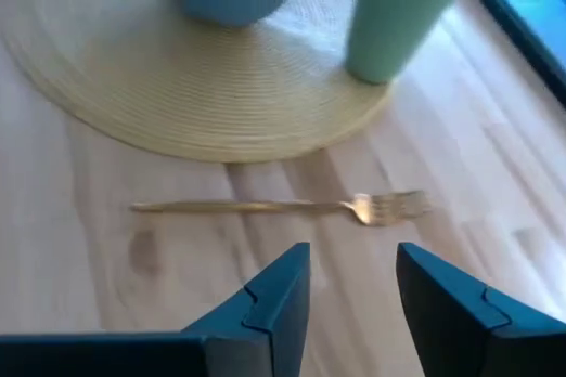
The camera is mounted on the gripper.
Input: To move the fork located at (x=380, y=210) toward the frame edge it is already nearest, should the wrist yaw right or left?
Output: left
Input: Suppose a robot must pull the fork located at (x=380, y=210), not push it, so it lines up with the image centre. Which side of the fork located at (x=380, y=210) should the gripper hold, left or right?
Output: left
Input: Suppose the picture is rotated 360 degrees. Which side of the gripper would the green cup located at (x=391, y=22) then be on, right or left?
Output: right
